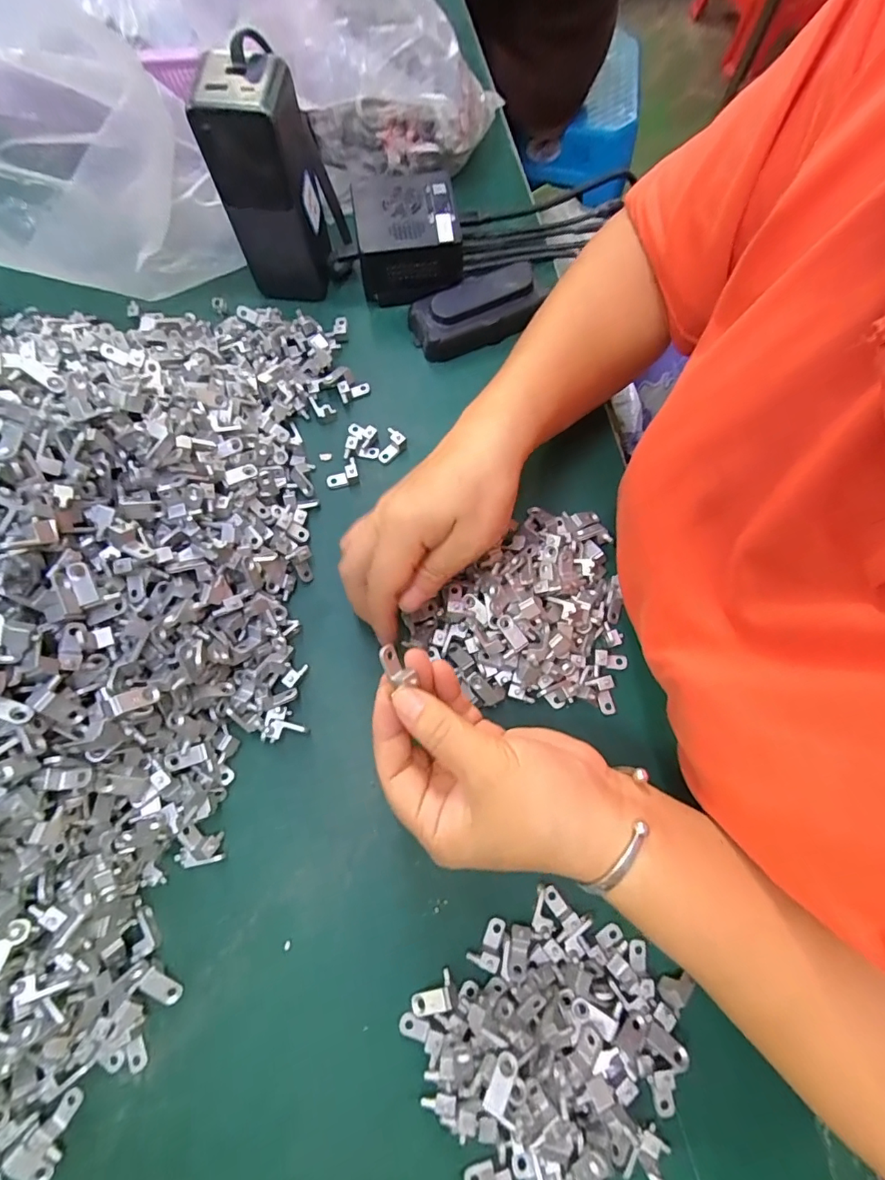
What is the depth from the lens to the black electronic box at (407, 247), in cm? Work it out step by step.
Edge pixels: (405, 174), (405, 305)
Real size parallel to the image plane ≈ 10.2 cm
Apparent size = 305 - 174 = 131 px
Focal length ≈ 500 px
Distance from the camera = focal length * real size / apparent size = 500 * 10.2 / 131 = 38.9 cm
